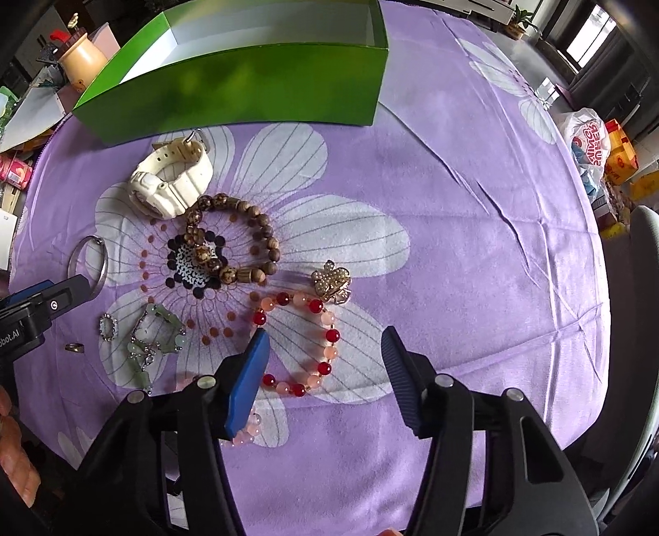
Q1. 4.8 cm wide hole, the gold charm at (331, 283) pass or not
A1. Yes

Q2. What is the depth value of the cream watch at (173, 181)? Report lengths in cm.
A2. 12.6 cm

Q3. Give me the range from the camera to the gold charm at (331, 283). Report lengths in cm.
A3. 13.8 cm

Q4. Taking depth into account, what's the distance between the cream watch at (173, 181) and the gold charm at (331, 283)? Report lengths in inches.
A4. 4.4 in

